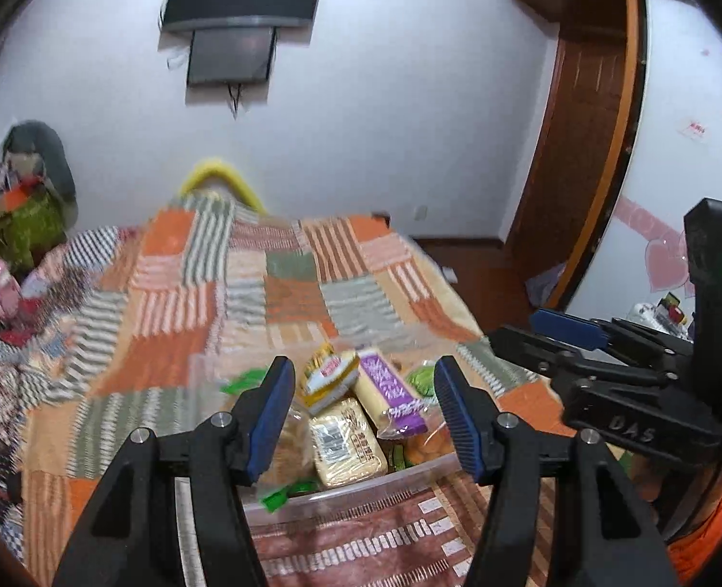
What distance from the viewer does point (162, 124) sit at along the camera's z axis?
1.021 meters

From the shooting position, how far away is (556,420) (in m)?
0.290

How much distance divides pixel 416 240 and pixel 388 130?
0.808 m

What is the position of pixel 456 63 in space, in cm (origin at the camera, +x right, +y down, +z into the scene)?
(56.3, -136.5, 129.5)

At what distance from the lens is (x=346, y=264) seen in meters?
0.675

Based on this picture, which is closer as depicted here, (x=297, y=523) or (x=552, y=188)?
(x=297, y=523)

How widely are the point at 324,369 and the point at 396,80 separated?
1621 millimetres

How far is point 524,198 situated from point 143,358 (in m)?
2.394

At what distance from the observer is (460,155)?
1.711 metres

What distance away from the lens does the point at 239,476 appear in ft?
0.208

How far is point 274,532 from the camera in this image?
7.19 inches

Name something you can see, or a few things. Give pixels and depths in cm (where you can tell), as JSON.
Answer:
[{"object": "purple-and-yellow packet", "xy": [389, 394], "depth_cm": 22.5}, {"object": "clear plastic bin", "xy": [346, 492]}, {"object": "patchwork bedspread", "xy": [182, 322], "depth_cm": 46.2}]

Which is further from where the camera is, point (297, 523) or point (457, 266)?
point (457, 266)

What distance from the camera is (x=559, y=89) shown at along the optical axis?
1.374m

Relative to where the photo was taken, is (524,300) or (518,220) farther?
(518,220)

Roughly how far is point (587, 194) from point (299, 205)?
1.812 meters

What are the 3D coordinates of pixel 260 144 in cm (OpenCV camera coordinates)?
(-50.9, -74.8, 129.5)

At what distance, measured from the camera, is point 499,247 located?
228.0 centimetres
